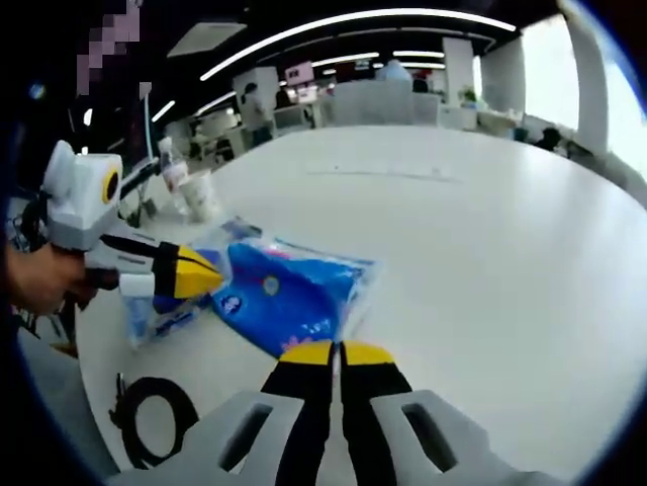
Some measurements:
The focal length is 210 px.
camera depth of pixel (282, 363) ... 7.7 cm
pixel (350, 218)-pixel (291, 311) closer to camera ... pixel (291, 311)
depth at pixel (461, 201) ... 25.9 cm
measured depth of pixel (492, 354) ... 10.7 cm
